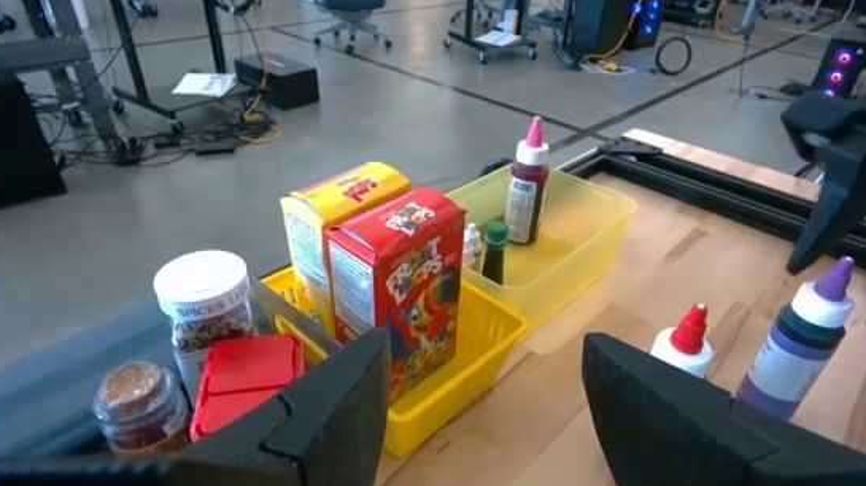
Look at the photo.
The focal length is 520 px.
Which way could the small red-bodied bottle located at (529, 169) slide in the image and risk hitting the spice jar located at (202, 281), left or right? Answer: Left
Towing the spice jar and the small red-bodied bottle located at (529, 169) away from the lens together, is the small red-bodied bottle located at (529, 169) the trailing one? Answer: No
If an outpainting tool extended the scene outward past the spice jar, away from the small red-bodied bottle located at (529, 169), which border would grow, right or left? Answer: Left
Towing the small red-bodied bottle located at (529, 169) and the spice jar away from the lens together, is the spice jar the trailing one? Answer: Yes
